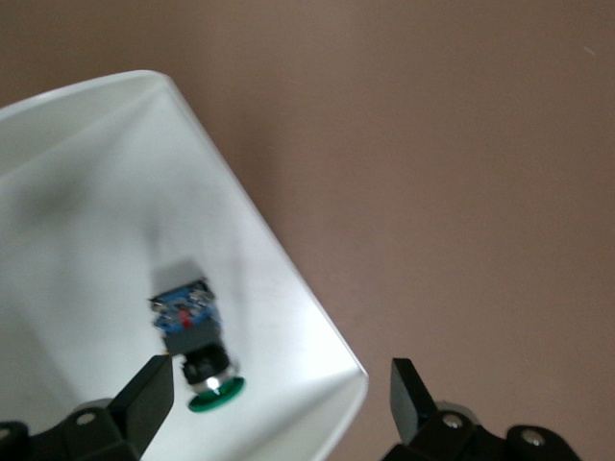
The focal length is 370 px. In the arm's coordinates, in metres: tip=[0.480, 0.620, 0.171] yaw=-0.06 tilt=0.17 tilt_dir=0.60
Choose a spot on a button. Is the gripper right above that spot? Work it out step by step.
Button: at (198, 345)
Spot straight below the gripper: (274, 312)
Offset right in the picture ≈ -0.053 m
Offset up in the picture ≈ -0.018 m
Picture right, in the arm's axes = (cos(yaw), sin(yaw)) = (cos(-0.06), sin(-0.06)) = (0.998, -0.060)
Picture up, in the arm's axes = (-sin(yaw), cos(yaw)) = (0.060, 0.998)
Move = offset right · picture right + offset up · picture up = -0.053 · (0.998, -0.060) + (-0.018) · (0.060, 0.998) = (-0.054, -0.015) m
New position = tip + move = (0.480, 0.620) + (-0.054, -0.015) = (0.426, 0.605) m
Length of the move = √((-0.054)² + (-0.015)²) = 0.056 m
Lined up (within 0.02 m)? 0.056 ≥ 0.02, so no
